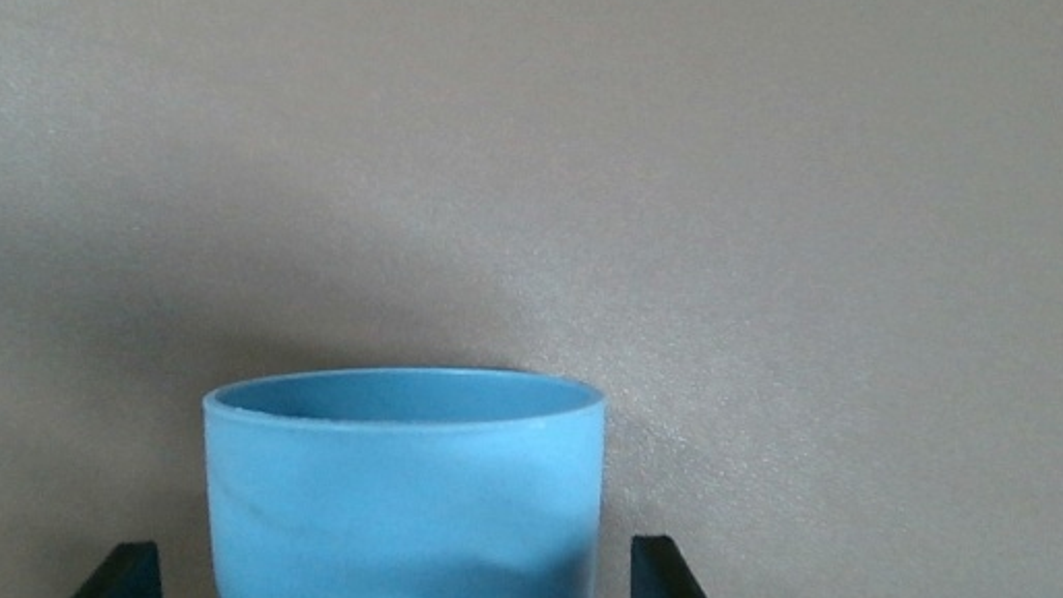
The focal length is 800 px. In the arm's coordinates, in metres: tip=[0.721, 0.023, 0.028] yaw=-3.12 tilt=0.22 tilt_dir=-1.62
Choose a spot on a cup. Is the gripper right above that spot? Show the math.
Cup: at (402, 514)
Going straight down, the gripper lands at: (399, 565)
Error right in the image: about 0.002 m
Error up in the image: about 0.017 m
Image right, in the arm's axes = (cos(yaw), sin(yaw)) = (cos(-3.12), sin(-3.12)) = (-1.000, -0.022)
Image up, in the arm's axes = (-sin(yaw), cos(yaw)) = (0.022, -1.000)
Move = error right * image right + error up * image up = 0.002 * (-1.000, -0.022) + 0.017 * (0.022, -1.000) = (-0.002, -0.017) m
Goal = tip + move = (0.721, 0.023) + (-0.002, -0.017) = (0.719, 0.006) m
Length of the move = sqrt((-0.002)^2 + (-0.017)^2) = 0.017 m
Lined up (within 0.02 m)? 0.017 < 0.02, so yes
